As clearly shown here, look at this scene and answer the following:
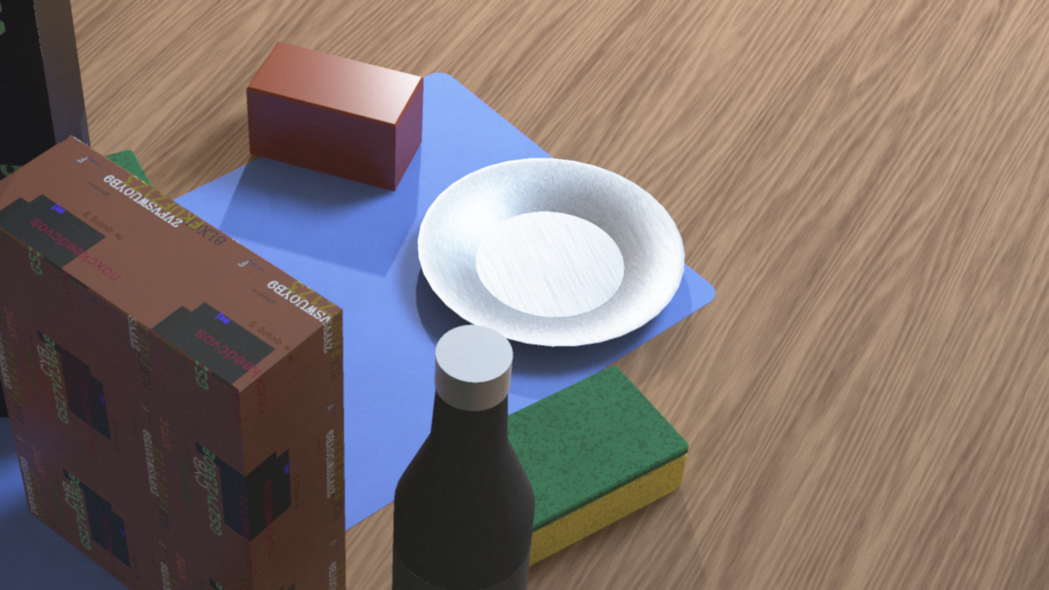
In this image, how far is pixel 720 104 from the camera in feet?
3.909

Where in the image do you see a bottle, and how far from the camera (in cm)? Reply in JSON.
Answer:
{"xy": [465, 478], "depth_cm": 74.4}

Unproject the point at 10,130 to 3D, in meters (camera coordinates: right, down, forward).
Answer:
(-0.231, -0.074, 0.829)

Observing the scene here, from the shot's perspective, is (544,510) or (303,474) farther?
(544,510)

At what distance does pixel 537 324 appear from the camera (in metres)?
1.030

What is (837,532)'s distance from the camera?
0.956 metres

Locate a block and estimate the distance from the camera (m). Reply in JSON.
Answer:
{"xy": [335, 115], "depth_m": 1.084}

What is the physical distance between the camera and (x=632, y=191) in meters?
1.104

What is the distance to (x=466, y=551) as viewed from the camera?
759 mm

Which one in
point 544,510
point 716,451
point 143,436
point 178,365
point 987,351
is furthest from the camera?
point 987,351

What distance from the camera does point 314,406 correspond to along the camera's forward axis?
2.532ft

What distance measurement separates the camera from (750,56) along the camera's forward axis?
1229 mm

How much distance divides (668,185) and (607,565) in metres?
0.291

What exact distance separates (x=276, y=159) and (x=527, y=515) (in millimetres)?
421

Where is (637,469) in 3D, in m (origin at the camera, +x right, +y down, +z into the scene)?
(0.057, 0.088, 0.932)

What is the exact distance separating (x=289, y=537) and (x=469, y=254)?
0.298m

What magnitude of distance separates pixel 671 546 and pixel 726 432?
85mm

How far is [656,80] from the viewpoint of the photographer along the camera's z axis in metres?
1.204

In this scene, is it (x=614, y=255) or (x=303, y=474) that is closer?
(x=303, y=474)
